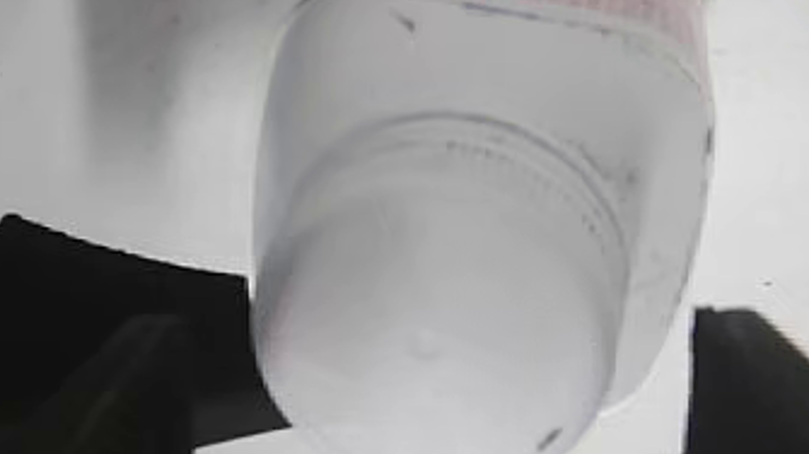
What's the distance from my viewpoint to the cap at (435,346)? 11.9 centimeters
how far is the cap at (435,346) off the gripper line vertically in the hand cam Up: 0.6 centimeters
